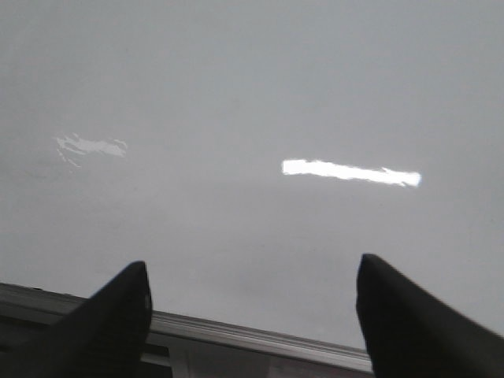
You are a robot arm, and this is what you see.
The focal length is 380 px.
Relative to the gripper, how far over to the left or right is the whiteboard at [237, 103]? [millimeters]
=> left by 13 mm
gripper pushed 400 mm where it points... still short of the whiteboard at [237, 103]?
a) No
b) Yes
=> a
